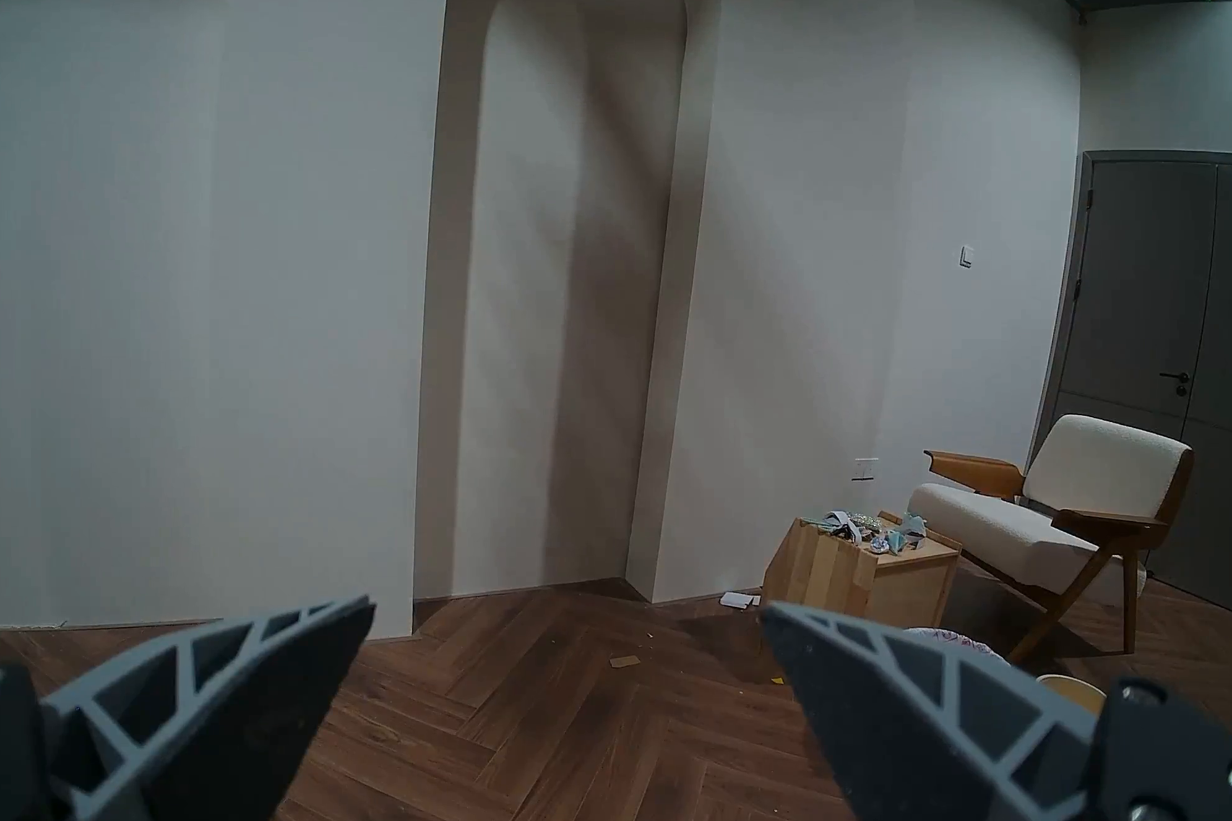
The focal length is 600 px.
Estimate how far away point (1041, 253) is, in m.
2.953
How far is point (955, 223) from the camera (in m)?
2.589
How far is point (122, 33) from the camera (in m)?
1.209
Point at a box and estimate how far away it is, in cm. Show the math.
Pixel: (825, 572)
Opposite edges: (775, 554), (950, 584)
Span in the image = √((950 - 775)² + (584 - 554)²) = 178 px
True span ≈ 51.5 cm
Distance from the camera = focal length × true span / span in the image = 600 × 51.5 / 178 = 173.6 cm
